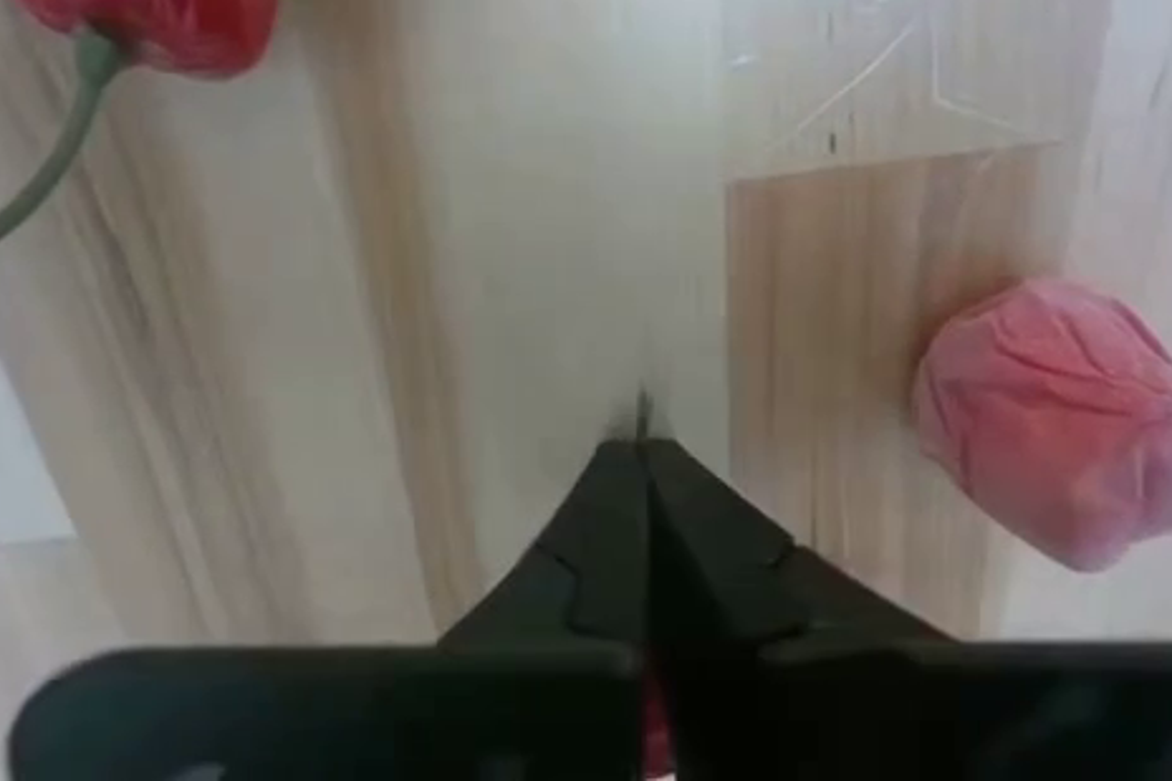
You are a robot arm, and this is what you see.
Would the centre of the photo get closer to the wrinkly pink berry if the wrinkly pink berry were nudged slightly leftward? Yes
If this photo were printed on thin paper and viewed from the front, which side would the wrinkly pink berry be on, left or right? Right
